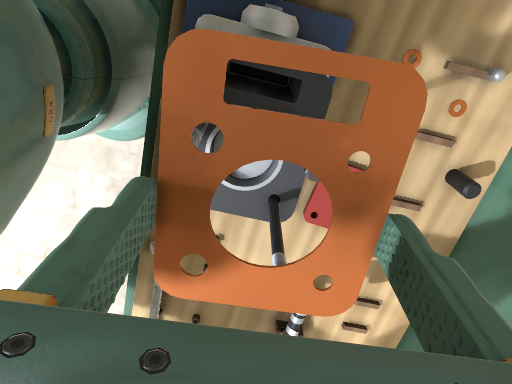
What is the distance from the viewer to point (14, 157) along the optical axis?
36.7 centimetres

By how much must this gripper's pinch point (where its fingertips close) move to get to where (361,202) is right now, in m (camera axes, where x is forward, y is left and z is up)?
(-0.005, -0.037, 0.006)

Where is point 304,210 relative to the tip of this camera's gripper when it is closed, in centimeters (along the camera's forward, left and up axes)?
(28.8, -5.4, -1.2)

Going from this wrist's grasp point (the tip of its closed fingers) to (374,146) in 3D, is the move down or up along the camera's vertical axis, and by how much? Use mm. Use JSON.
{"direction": "up", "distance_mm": 28}

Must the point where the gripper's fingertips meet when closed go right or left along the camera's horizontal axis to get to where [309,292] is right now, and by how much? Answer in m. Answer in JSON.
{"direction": "right", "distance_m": 0.019}

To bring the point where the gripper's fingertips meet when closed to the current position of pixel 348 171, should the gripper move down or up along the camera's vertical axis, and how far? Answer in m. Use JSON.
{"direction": "up", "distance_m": 0.019}

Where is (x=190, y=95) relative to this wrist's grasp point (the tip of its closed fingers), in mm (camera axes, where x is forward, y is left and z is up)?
(-23, 30, 45)

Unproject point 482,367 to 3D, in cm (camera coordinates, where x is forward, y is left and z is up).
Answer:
(6.5, -4.1, -3.2)

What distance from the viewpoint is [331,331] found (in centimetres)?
53.1

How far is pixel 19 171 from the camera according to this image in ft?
1.291

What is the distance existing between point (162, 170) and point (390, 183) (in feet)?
0.301

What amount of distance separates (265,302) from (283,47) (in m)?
0.113

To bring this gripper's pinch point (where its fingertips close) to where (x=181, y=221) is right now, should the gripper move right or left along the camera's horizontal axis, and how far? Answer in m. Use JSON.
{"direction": "left", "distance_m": 0.038}

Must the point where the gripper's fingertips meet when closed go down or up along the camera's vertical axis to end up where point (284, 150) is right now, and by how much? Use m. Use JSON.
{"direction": "up", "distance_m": 0.026}

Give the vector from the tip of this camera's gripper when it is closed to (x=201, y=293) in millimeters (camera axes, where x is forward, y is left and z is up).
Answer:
(16, 32, -37)

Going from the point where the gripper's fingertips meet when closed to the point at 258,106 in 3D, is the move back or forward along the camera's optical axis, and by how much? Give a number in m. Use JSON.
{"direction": "forward", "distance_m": 0.092}

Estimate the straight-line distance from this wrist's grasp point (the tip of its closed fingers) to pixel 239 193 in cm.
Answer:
12.1

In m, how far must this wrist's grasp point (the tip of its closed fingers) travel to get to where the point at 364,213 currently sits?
0.039

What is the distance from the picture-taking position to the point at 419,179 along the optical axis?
0.427 metres

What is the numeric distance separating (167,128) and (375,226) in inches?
3.72
